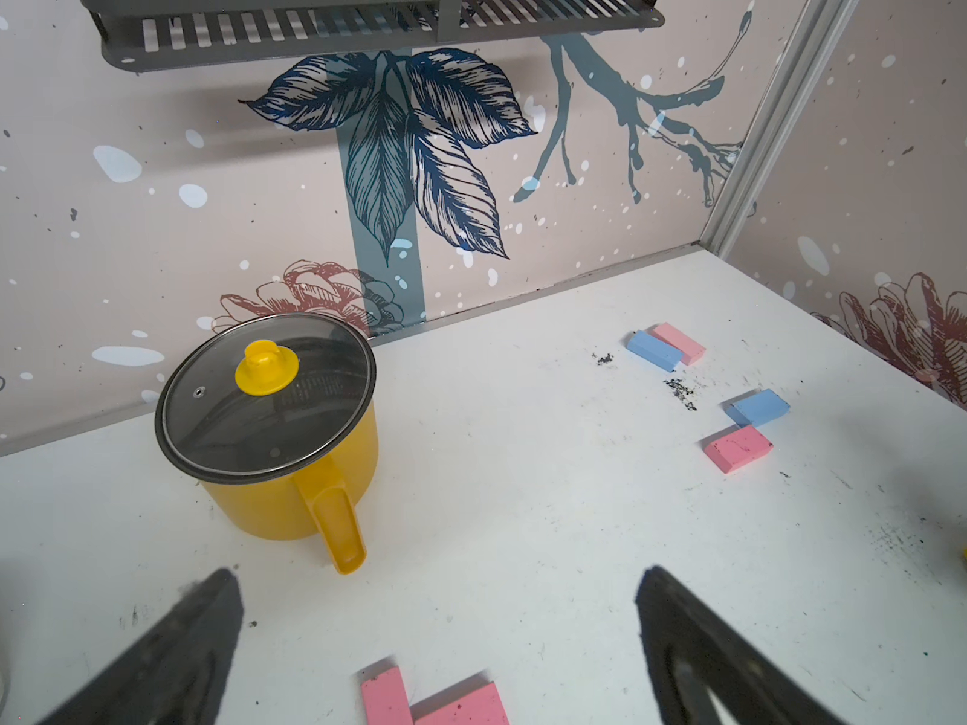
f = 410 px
### Side of the red block located at column 385, row 693 with respect to the end effector: left or right?
For the red block located at column 385, row 693, it's left.

### How much more forward travel do the fingers need to be level with the yellow pot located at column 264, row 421?
18.8 centimetres along the approach axis.

### Tell me how much farther the gripper must advance to line up with the red block located at column 385, row 693.
9.2 centimetres in the pointing direction.

### Can you see if the yellow pot is left of the fingertips?
yes

### you need to point at the red block located at column 385, row 693 - up or down in your camera picture?
The answer is down.

